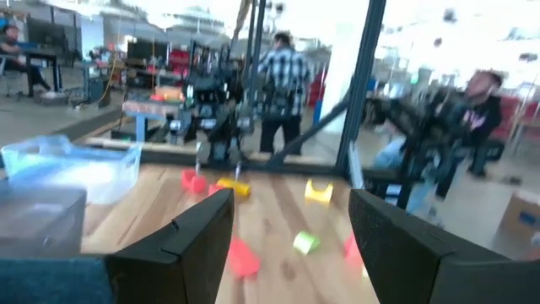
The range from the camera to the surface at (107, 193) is 0.48 metres.
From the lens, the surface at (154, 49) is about 3.69 metres away.
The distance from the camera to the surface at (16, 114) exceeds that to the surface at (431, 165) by 2.47 metres.
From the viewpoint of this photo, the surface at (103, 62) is 3.73 metres away.
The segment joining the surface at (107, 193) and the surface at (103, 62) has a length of 4.06 metres.
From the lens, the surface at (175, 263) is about 0.05 metres away.
